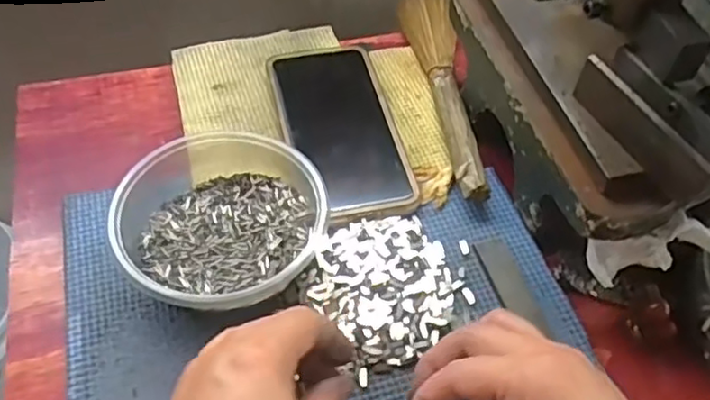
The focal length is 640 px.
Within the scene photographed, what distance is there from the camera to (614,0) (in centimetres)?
34.3

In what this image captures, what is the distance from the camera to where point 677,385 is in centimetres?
35.1

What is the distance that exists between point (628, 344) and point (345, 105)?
23.5 centimetres

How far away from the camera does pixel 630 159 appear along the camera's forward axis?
1.092 ft

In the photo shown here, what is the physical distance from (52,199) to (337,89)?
205mm

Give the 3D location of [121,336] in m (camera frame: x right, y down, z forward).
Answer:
(-0.127, 0.074, 0.350)

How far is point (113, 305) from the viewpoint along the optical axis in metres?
0.360

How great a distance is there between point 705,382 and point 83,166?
1.334 feet

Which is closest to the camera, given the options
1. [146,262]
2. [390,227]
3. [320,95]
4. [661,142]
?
[661,142]

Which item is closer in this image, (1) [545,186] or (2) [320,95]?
(1) [545,186]

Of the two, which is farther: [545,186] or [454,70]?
[454,70]

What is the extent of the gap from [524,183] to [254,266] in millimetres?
173

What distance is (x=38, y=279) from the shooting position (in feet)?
1.248

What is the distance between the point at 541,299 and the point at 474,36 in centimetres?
17.7

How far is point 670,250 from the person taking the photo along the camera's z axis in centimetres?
36.4

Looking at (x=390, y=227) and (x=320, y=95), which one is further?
(x=320, y=95)

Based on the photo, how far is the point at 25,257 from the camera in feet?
1.269

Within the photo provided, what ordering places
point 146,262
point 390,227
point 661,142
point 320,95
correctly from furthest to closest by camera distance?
point 320,95
point 390,227
point 146,262
point 661,142

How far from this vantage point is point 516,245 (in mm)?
397

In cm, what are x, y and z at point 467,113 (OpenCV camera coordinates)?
(7.9, -6.1, 45.2)

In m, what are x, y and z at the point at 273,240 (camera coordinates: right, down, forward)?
(-0.046, 0.023, 0.359)

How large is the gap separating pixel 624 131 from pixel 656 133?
0.020 m

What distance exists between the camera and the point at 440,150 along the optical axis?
44.3 centimetres
